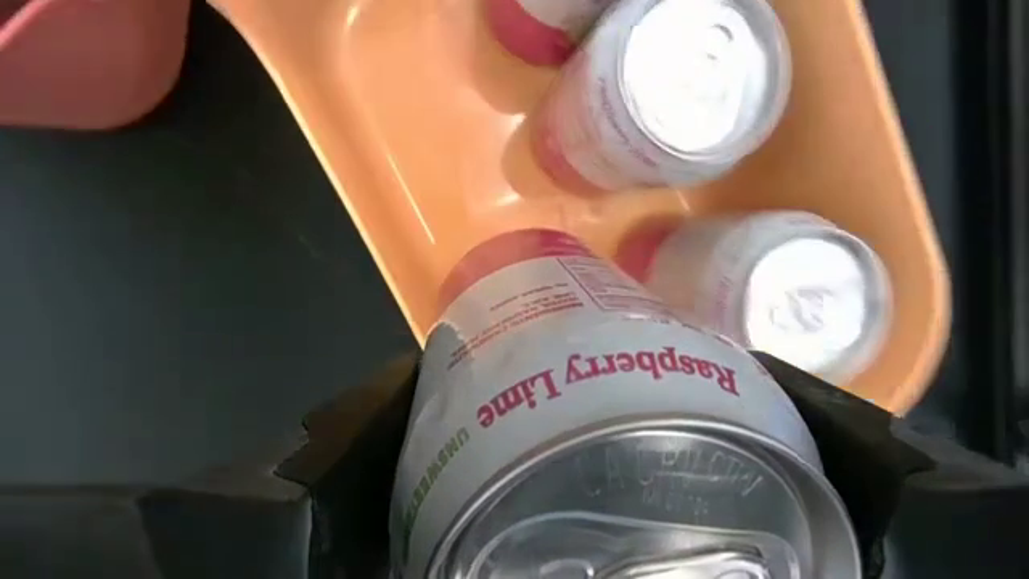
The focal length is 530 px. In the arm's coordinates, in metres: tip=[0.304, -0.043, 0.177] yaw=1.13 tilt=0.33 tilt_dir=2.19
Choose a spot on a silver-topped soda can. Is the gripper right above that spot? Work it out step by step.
Silver-topped soda can: at (608, 457)
Going straight down, the gripper lands at: (570, 380)
Error right in the picture ≈ -0.008 m, ignoring height (the point only appears right of the landing spot because of the viewpoint)
Error up in the picture ≈ 0.004 m
Picture right, in the arm's axes = (cos(yaw), sin(yaw)) = (cos(1.13), sin(1.13)) = (0.427, 0.904)
Picture up, in the arm's axes = (-sin(yaw), cos(yaw)) = (-0.904, 0.427)
Move = error right × picture right + error up × picture up = -0.008 × (0.427, 0.904) + 0.004 × (-0.904, 0.427) = (-0.007, -0.006) m
Goal = tip + move = (0.304, -0.043) + (-0.007, -0.006) = (0.297, -0.049) m
Distance to move = √((-0.007)² + (-0.006)²) = 0.009 m
Lined up (within 0.02 m)? 0.009 < 0.02, so yes
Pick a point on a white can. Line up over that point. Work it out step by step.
White can: at (541, 26)
Going straight down, the gripper lands at: (570, 380)
Error right in the picture ≈ 0.015 m, ignoring height (the point only appears left of the landing spot because of the viewpoint)
Error up in the picture ≈ 0.116 m
Picture right, in the arm's axes = (cos(yaw), sin(yaw)) = (cos(1.13), sin(1.13)) = (0.427, 0.904)
Picture up, in the arm's axes = (-sin(yaw), cos(yaw)) = (-0.904, 0.427)
Move = error right × picture right + error up × picture up = 0.015 × (0.427, 0.904) + 0.116 × (-0.904, 0.427) = (-0.098, 0.063) m
Goal = tip + move = (0.304, -0.043) + (-0.098, 0.063) = (0.206, 0.020) m
Distance to move = √((-0.098)² + 0.063²) = 0.117 m
Lined up before moving (within 0.02 m)? 0.117 ≥ 0.02, so no
